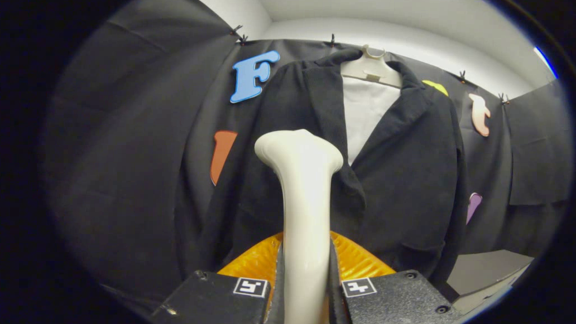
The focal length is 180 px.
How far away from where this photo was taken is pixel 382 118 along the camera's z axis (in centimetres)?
25.0

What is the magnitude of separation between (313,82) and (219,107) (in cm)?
67.3

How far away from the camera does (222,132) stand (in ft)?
2.544

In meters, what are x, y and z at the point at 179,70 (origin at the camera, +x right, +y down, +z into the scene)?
(-0.502, -0.456, 0.581)

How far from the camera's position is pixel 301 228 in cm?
10.8

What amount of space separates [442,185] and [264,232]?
0.961 feet

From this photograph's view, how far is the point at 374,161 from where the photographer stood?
0.238 meters

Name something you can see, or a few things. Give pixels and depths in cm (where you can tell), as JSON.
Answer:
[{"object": "pale hanger", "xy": [370, 69]}, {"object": "dark jacket", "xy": [411, 170], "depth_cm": 22.2}, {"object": "garment steamer", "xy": [302, 208], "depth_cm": 11.6}, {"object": "white panel", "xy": [366, 114], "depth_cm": 26.3}]

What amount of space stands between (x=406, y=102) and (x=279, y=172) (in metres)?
0.250

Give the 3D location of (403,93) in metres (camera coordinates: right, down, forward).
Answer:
(0.196, -0.138, 0.241)

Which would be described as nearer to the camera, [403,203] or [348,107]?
[403,203]

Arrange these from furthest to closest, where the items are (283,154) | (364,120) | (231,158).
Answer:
(231,158) > (364,120) > (283,154)

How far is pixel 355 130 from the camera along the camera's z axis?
262 millimetres

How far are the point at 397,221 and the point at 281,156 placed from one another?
0.647ft

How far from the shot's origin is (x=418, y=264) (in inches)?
6.77

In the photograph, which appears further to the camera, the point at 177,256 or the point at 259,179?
the point at 177,256

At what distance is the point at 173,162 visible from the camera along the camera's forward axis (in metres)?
0.644

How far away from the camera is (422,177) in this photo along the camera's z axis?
0.215 metres
